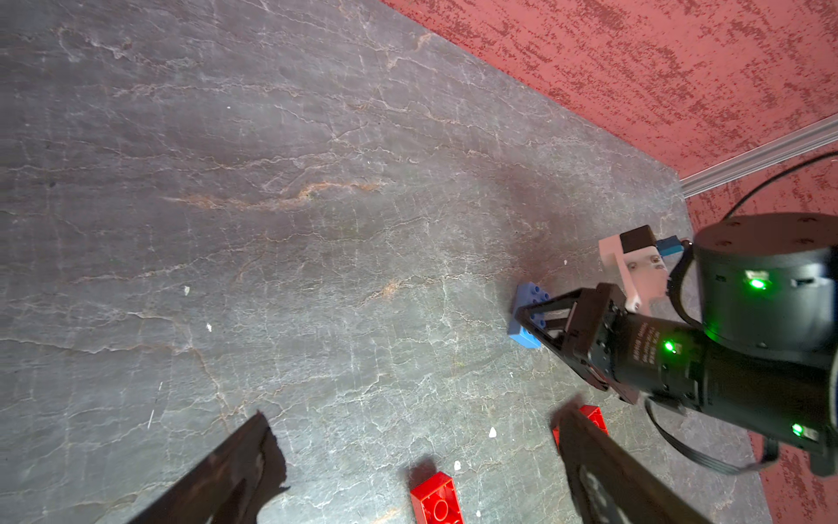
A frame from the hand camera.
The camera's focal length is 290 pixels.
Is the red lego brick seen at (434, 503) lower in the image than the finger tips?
Yes.
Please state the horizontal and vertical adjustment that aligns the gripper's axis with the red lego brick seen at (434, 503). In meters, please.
0.015m to the right, then 0.175m down.
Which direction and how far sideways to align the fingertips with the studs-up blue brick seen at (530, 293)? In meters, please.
0.135m to the right.
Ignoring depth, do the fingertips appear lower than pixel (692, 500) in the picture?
No.
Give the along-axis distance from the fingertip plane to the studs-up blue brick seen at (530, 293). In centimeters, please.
23.0cm.
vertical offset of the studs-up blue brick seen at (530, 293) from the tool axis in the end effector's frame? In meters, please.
0.102m down.
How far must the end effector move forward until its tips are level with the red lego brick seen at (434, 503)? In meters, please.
0.062m.
